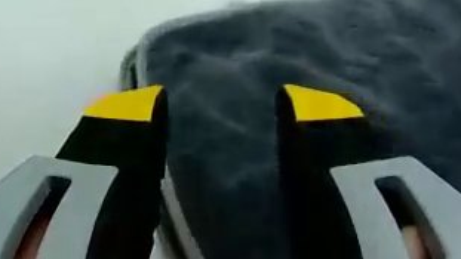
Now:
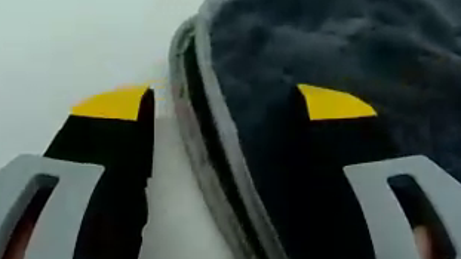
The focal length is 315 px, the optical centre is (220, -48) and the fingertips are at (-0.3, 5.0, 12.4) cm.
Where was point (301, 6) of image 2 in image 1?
[217, 41]
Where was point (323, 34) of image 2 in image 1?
[231, 62]
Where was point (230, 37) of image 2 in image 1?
[162, 61]
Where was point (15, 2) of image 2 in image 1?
[16, 30]
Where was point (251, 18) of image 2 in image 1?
[179, 49]
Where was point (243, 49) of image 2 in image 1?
[170, 70]
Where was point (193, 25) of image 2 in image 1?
[135, 52]
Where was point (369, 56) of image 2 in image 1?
[267, 82]
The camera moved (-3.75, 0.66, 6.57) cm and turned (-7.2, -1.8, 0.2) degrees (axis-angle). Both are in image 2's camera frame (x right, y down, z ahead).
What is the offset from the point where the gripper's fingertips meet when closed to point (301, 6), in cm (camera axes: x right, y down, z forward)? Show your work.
Match in image 1: (217, 41)
Lens distortion: small
Corrected for the turn = (217, 41) rotated by (7.2, 1.8, -0.2) degrees = (227, 0)
Shift in x = 227 - 301 = -74 px
Pixels from centre = 227 - 220 = 7 px
Depth = (focal length * move right - pixels from centre * move ahead) / shift = (315 * (-3.75) - 7 * 6.57) / (-74) = (-1181.25 - 45.99) / (-74) = -1227.24 / (-74) = 16.6 cm
Right of the camera ~ 4.4 cm
Down from the camera ~ 3.0 cm
Offset = (right, down, depth) - fingertips = (4.4, 3.0, 16.6) - (-0.3, 5.0, 12.4) = (4.7, -2.0, 4.2) cm
Would closing now pinch that exact spot? no
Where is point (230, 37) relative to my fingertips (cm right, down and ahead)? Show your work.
Match in image 1: (162, 61)
Lens distortion: too large to triangulate
Depth ~ 14.1 cm
Right of the camera = (x - centre x) * depth / focal length = (230 - 220) * 14.1 / 315 = 0.4 cm
Down from the camera = (y - centre y) * depth / focal length = (37 - (-48)) * 14.1 / 315 = 3.8 cm
Offset = (right, down, depth) - fingertips = (0.4, 3.8, 14.1) - (-0.3, 5.0, 12.4) = (0.7, -1.2, 1.7) cm
Would closing now pinch that exact spot? no
